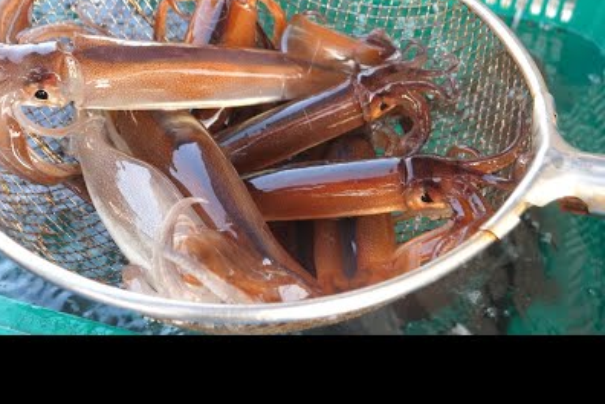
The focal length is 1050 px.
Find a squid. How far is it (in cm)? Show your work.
Position in the image: (394, 193)
Opposite edges: (254, 199), (514, 184)
Apparent size = sqrt((514 - 254)**2 + (199 - 184)**2) = 260 px
Actual size ~ 18.4 cm
Distance from the camera = focal length * actual size / apparent size = 1050 * 18.4 / 260 = 74.3 cm
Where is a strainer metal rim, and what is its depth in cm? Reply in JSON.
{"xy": [272, 309], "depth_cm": 61.2}
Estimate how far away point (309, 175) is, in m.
0.75
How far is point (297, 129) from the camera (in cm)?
80.8
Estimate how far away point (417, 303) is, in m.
0.87
